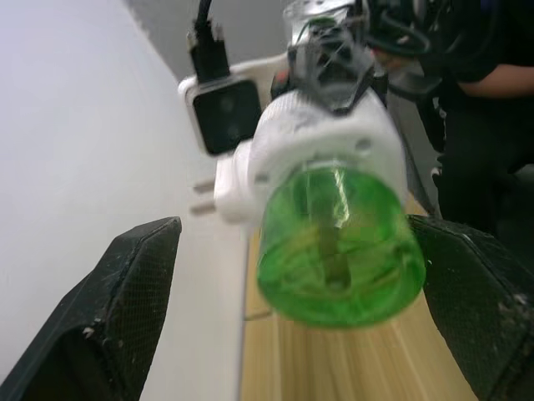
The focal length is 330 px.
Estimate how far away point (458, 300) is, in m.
0.075
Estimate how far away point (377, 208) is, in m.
0.084
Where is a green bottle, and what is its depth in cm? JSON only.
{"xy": [342, 265], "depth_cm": 7.9}
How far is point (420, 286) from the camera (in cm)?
7.9
